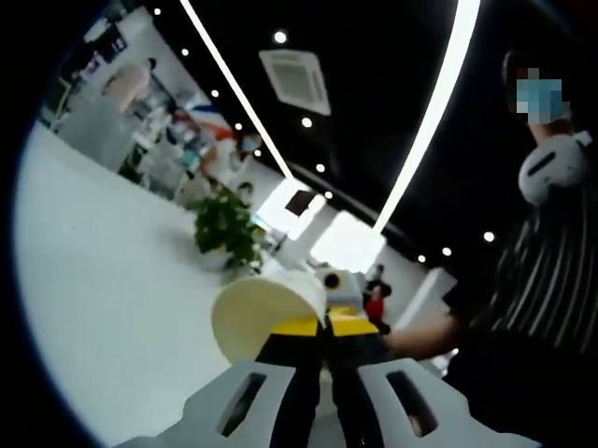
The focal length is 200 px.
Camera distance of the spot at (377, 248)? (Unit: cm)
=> about 508.7 cm
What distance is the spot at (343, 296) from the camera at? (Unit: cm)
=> about 26.5 cm
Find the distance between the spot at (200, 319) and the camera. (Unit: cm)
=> about 41.6 cm
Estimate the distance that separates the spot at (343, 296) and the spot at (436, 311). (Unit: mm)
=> about 5258 mm
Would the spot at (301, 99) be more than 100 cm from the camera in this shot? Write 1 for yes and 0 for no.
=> 1
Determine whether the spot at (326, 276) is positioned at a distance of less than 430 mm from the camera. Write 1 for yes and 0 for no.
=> 1
